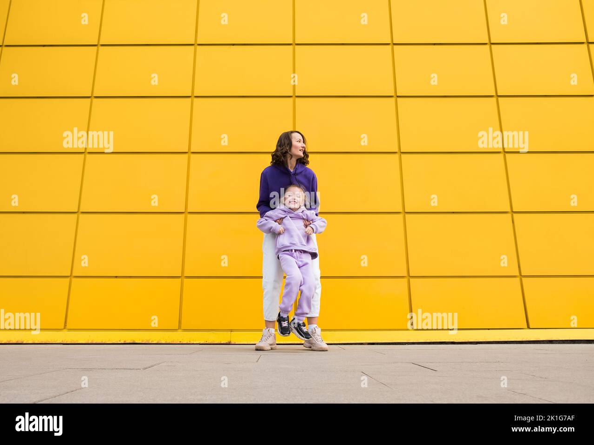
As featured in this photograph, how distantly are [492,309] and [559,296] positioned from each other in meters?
0.58

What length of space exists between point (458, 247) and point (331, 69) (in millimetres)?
1947

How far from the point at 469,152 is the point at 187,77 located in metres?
2.61

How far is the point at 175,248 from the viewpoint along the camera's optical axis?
3270 millimetres

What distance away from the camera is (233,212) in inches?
131

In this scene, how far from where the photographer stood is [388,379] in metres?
1.33

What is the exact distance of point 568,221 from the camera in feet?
11.0

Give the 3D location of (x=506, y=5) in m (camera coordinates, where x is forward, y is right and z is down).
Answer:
(3.77, 2.01, -2.08)

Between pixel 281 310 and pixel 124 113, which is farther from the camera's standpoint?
pixel 124 113

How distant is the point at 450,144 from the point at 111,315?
3.22 meters

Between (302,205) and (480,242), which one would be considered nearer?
(302,205)

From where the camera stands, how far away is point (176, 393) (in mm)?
1078

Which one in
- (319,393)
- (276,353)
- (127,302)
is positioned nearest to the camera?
(319,393)

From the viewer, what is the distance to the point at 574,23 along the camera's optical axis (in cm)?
376

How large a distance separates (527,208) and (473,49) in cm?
156

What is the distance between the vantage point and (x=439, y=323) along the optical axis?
3160 millimetres

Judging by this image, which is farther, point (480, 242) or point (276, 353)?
point (480, 242)

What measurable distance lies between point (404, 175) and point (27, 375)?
2930 millimetres

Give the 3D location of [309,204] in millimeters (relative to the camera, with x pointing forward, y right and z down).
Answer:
(2579, 80, -118)

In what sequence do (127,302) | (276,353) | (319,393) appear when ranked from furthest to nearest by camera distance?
(127,302) > (276,353) > (319,393)

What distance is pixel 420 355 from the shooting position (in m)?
2.18

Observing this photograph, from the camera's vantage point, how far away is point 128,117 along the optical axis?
11.5 ft

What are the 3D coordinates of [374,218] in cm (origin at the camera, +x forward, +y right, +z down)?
(334, 66, -4)
